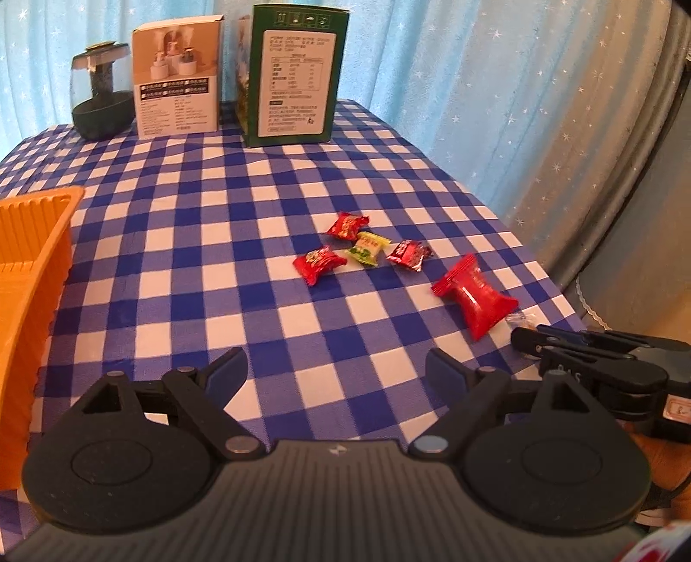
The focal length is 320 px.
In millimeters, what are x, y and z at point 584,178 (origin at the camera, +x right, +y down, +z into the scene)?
(819, -311, 796)

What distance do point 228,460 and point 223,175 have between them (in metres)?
0.351

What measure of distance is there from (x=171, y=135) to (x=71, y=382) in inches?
15.50

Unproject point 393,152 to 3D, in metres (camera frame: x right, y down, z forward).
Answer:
(0.086, -0.184, 0.462)

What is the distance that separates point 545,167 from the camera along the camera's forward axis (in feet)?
2.874

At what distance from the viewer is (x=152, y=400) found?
0.262ft

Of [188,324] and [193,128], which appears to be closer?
[188,324]

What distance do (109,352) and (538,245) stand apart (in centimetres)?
125.9

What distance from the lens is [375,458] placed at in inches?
2.18

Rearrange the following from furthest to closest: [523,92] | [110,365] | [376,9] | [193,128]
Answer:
1. [523,92]
2. [376,9]
3. [193,128]
4. [110,365]

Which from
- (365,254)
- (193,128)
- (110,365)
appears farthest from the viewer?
(193,128)

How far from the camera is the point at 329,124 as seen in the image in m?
0.430

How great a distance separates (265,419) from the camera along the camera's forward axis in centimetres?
18.1

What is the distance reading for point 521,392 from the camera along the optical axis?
7.9 centimetres

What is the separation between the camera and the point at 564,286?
1048 mm

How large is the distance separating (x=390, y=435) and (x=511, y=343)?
129mm

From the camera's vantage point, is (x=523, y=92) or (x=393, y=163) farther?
(x=523, y=92)

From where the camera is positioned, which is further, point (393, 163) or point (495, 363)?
point (393, 163)

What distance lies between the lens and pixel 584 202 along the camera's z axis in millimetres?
830

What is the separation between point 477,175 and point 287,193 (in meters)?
0.690

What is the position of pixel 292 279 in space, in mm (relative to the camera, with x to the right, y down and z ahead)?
(-36, 5, 263)

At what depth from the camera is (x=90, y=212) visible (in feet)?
0.905

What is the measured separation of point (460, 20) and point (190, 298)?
780 mm
